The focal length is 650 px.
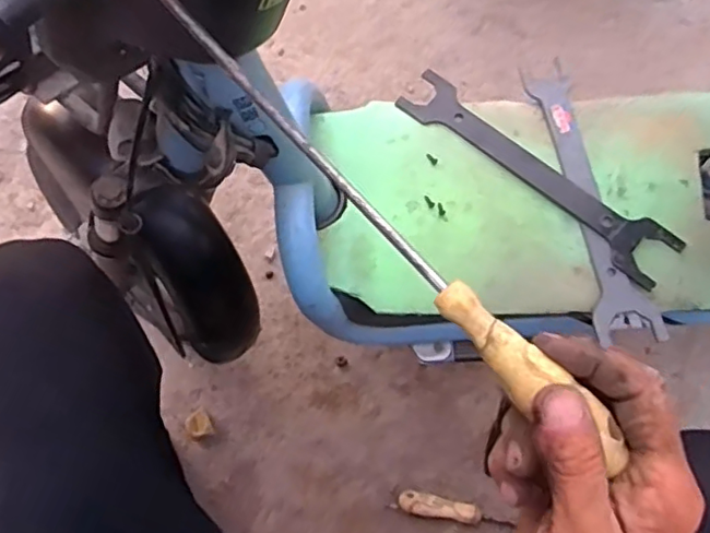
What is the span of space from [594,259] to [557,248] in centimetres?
4.0

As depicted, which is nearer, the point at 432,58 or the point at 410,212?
the point at 410,212

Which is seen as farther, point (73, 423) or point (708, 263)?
point (708, 263)

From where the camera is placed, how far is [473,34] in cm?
124.7

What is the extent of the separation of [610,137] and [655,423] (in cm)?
52.8

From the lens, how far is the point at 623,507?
263mm

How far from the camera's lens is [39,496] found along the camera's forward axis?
1.643 feet

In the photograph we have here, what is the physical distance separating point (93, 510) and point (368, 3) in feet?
3.547

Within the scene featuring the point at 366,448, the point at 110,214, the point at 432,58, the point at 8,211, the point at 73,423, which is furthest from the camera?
the point at 432,58

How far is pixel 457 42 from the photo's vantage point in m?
1.240

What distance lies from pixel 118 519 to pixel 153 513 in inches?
1.04

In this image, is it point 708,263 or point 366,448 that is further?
point 366,448

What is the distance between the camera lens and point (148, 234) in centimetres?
73.6

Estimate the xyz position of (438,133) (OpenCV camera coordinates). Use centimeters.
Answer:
(9.5, -15.1, 74.3)

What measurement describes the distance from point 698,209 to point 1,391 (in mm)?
684

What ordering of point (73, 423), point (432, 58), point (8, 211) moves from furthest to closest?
point (432, 58), point (8, 211), point (73, 423)

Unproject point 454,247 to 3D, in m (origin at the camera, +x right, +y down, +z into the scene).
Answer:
(0.106, -0.020, 0.694)

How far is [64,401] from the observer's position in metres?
0.529

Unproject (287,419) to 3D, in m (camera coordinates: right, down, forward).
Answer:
(-0.098, 0.223, 0.950)

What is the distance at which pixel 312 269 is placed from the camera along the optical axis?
617 mm

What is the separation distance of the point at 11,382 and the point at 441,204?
17.51 inches

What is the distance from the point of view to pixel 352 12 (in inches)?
50.64

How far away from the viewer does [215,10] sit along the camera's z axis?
1.183 feet
